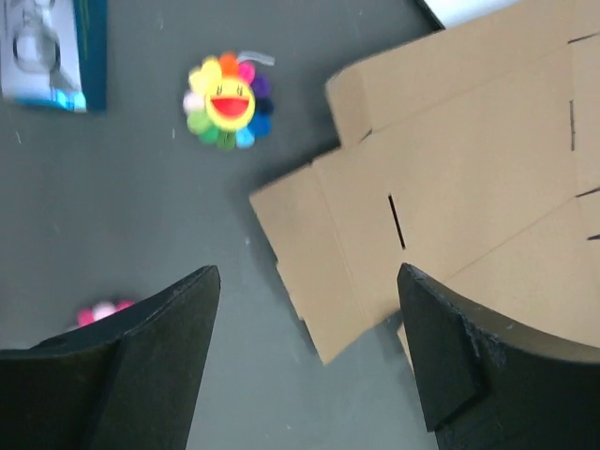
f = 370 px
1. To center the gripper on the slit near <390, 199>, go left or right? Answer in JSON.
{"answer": "right"}
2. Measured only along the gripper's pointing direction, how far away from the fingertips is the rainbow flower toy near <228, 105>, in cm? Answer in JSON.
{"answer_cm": 17.3}
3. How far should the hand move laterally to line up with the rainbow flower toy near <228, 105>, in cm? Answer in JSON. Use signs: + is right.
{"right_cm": -6.2}
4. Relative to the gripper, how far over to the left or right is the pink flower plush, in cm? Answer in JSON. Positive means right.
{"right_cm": -16.9}
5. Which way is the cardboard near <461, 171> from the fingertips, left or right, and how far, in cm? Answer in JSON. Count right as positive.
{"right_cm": 15.9}
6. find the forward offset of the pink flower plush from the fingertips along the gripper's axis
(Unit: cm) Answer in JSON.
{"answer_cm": 4.2}
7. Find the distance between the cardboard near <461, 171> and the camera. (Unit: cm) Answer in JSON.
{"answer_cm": 37.7}
